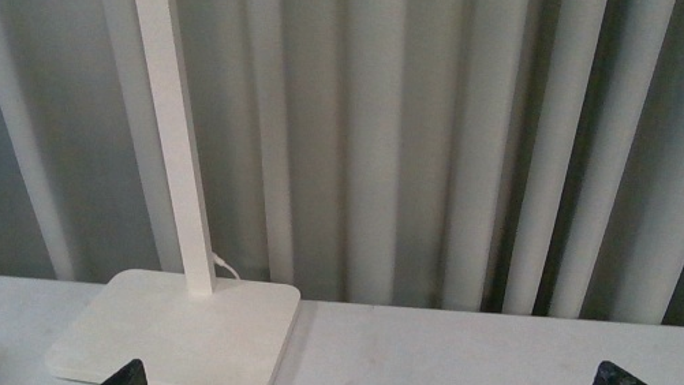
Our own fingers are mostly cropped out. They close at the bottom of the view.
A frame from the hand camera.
the lamp stand at (179, 333) left-right relation to gripper ... Left.
forward gap from the fingertips along the gripper's pointing direction to the lamp stand at (179, 333) ... 33.6 cm.
